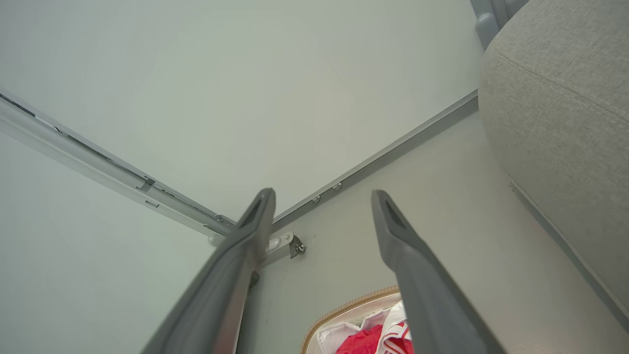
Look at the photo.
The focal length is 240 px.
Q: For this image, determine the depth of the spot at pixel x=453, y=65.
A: ~0.56 metres
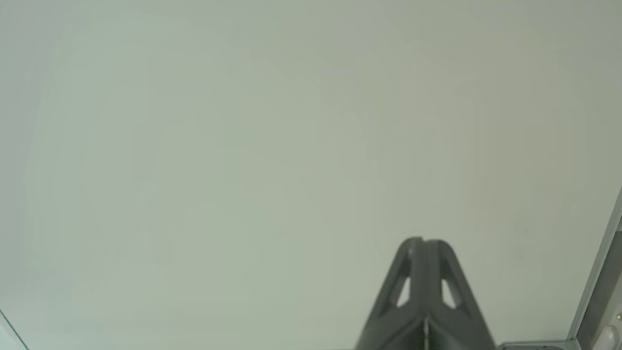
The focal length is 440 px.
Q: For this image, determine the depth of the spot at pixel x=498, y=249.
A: ~0.74 metres
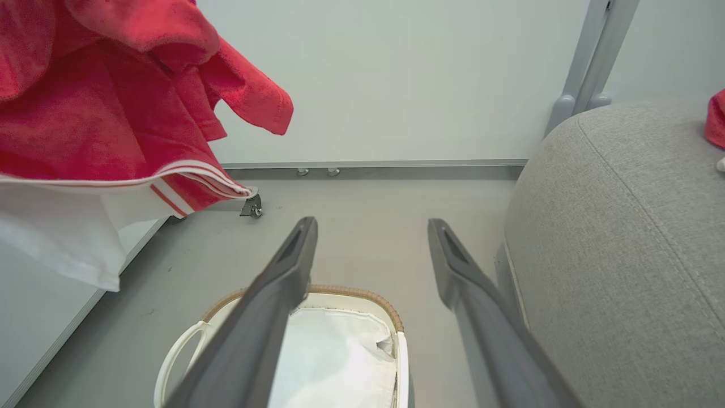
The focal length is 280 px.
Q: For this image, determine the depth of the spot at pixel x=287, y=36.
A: ~0.57 metres
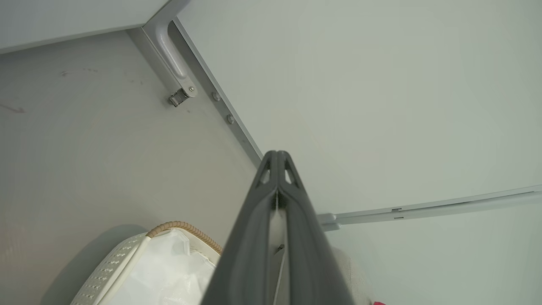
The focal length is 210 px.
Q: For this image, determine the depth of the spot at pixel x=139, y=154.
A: ~0.48 metres
